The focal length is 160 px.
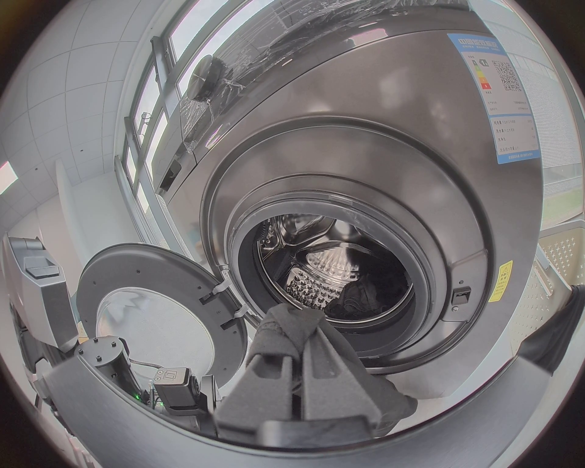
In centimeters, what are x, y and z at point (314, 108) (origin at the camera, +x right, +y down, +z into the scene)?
(1.8, -10.0, 10.5)

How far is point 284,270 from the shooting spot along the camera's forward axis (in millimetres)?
531

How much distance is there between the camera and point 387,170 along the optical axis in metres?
0.110

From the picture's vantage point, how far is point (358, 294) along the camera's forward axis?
1.178 feet

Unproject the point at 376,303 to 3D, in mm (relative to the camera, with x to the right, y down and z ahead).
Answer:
(190, 159, 318)

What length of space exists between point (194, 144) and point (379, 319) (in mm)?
432

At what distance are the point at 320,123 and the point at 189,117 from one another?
0.176 m

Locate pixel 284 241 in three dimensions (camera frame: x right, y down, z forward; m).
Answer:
(-0.032, 0.029, 0.583)

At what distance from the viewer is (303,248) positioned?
22.16 inches

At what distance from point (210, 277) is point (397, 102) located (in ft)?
1.233

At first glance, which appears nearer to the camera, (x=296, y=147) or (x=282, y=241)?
(x=296, y=147)

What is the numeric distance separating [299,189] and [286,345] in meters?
0.134

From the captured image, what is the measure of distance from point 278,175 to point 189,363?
442 mm

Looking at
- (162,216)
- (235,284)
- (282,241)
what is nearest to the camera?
(235,284)

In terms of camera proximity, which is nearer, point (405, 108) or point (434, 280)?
point (405, 108)

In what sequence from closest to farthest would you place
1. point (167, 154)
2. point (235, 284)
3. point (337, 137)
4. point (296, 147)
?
point (337, 137)
point (296, 147)
point (167, 154)
point (235, 284)

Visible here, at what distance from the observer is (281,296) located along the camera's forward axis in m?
0.369

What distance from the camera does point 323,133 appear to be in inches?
4.61

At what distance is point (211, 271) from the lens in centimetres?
32.1

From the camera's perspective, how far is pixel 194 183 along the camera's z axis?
0.710 feet

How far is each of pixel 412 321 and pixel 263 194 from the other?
0.797 feet

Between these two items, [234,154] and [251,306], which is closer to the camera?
[234,154]

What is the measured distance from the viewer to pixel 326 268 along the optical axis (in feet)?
1.755
